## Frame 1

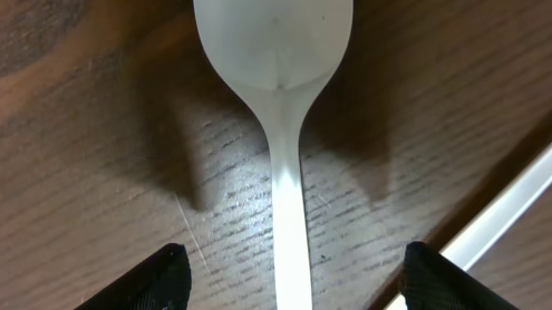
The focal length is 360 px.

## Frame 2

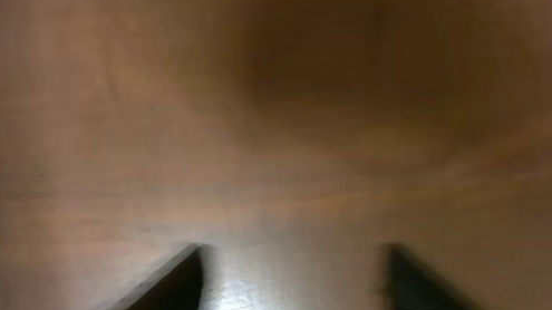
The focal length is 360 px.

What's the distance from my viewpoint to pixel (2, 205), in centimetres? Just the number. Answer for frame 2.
18.6
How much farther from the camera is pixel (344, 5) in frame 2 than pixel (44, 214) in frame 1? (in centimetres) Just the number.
7.7
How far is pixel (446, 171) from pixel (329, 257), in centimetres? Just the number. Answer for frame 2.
8.1
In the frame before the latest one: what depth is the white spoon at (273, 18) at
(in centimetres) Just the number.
8.8
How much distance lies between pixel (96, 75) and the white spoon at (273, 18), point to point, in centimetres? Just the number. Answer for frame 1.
4.9
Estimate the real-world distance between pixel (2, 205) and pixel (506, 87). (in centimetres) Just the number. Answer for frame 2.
27.6
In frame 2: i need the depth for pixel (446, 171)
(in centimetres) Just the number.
19.9
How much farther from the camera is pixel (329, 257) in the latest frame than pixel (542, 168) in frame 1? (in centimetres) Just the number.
9.8
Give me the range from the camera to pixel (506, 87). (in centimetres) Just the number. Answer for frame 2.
19.9
